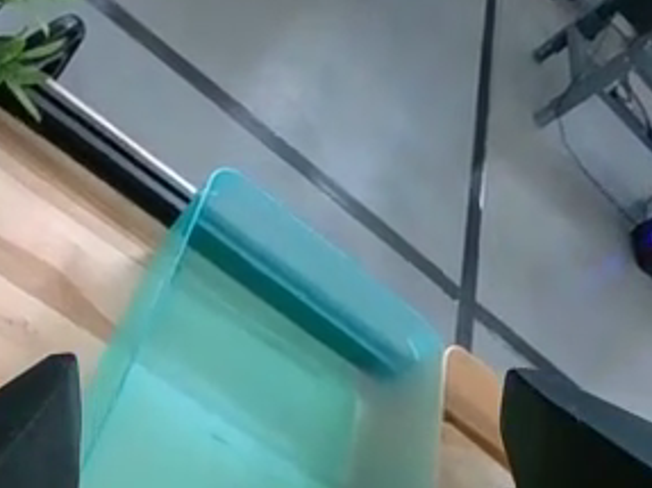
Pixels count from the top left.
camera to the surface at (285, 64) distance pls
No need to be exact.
2.3 m.
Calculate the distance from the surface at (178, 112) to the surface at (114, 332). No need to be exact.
Around 1.6 m, point to point.
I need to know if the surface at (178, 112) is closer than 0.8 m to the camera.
no
